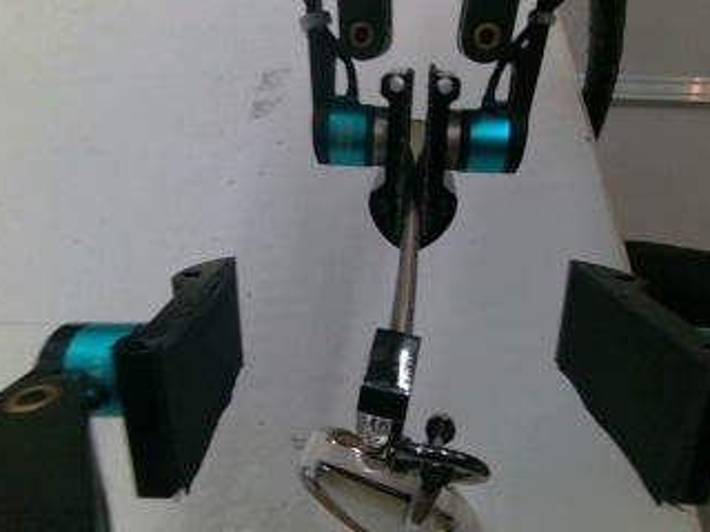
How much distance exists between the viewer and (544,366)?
230 mm

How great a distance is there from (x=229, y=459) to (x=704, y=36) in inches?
58.74

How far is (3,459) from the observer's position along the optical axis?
0.178 ft

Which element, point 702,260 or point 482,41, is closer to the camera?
point 482,41

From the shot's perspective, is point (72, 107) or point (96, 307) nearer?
point (96, 307)

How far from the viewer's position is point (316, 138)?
11.9 centimetres

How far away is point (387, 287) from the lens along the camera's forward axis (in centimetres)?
25.9

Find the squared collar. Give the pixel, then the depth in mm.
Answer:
(393,369), 96 mm

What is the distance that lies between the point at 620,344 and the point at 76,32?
0.474 m

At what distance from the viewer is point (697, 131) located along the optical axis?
3.505 feet

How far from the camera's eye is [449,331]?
0.799 feet

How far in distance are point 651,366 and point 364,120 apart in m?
0.079

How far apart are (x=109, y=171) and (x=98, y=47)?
142 mm

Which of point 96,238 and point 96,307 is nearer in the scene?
point 96,307

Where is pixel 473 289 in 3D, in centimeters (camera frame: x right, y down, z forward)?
(6.2, 1.2, 25.4)

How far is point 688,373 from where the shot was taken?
70 millimetres

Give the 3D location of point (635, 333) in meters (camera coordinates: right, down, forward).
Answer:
(0.048, 0.012, 0.082)

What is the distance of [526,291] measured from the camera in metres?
0.251
